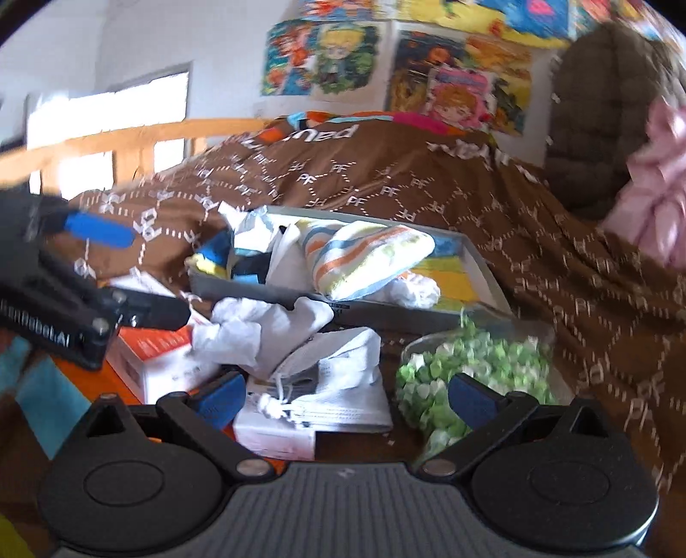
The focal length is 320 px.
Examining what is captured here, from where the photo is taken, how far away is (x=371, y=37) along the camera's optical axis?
91.5 centimetres

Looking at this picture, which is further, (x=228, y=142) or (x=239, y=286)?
(x=228, y=142)

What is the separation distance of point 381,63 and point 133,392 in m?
1.266

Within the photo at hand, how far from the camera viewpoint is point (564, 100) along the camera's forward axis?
0.594 metres

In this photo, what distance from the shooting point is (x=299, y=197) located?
59.0 cm

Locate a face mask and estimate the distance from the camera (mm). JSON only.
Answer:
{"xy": [339, 374], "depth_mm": 194}

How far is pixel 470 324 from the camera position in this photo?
25.3 centimetres

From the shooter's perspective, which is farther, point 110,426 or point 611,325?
point 611,325

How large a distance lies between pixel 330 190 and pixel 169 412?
589 millimetres

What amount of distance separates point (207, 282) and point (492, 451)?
0.310 m

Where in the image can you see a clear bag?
(476, 369)

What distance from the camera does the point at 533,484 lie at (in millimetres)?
45

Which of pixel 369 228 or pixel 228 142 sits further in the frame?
pixel 228 142

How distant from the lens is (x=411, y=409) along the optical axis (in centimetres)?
22.2

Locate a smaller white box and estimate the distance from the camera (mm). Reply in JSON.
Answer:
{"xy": [296, 425], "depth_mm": 185}

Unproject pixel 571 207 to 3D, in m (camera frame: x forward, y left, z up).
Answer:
(0.618, -0.553, 0.223)

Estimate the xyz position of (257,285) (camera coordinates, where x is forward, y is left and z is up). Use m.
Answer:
(0.303, 0.088, 0.013)

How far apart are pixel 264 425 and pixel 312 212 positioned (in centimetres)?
39.6

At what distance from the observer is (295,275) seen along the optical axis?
1.081 ft

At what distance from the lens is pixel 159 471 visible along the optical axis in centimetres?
4.8

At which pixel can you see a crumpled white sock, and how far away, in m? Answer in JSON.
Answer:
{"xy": [257, 331], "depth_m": 0.256}
